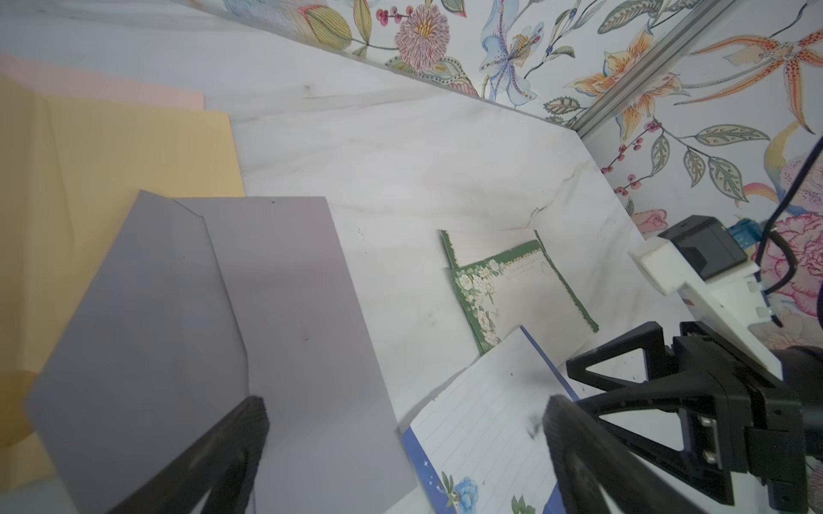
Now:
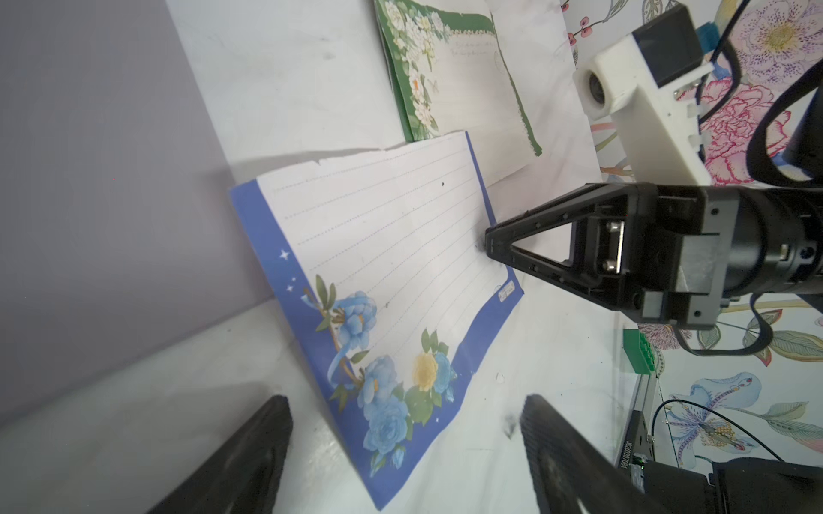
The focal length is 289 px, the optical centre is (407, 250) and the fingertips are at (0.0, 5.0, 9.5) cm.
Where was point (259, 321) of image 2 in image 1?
[413, 500]
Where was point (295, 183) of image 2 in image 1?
[426, 417]
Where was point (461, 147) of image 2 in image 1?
[520, 340]
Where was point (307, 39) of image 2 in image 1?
[422, 319]
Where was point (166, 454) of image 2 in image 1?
out of view
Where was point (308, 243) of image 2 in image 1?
[436, 452]
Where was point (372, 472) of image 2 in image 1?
out of view
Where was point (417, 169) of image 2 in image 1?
[491, 370]
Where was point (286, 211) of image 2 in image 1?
[423, 437]
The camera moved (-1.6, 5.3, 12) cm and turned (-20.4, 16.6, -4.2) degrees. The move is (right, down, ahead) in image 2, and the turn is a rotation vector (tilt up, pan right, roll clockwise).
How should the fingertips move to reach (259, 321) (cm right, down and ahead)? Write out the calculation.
In image 1: (413, 500)
Lens distortion: small
Corrected for the turn = (413, 500) rotated by (20.4, -16.6, 4.2) degrees = (322, 361)
Disparity in x = 322 − 259 = 63 px
Pixels from centre = 322 − 407 = -85 px
Depth = (focal length × move right − pixels from centre × move ahead) / disparity = (289 × (-1.6) − (-85) × 12) / 63 = (-462.4 − (-1020)) / 63 = 557.6 / 63 = 8.9 cm
Right of the camera ≈ -4.5 cm
Down from the camera ≈ 2.0 cm
Offset = (right, down, depth) − fingertips = (-4.5, 2.0, 8.9) − (0.0, 5.0, 9.5) = (-4.5, -3.0, -0.6) cm
Is that point where the fingertips would close? no
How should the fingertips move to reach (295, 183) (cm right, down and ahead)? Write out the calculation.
In image 1: (426, 417)
Lens distortion: small, but non-square pixels can throw off triangulation
Estimated depth ≈ 10.6 cm
Right of the camera ≈ -4.1 cm
Down from the camera ≈ -2.3 cm
Offset = (right, down, depth) − fingertips = (-4.1, -2.3, 10.6) − (0.0, 5.0, 9.5) = (-4.1, -7.3, 1.1) cm
Is that point where the fingertips would close? no
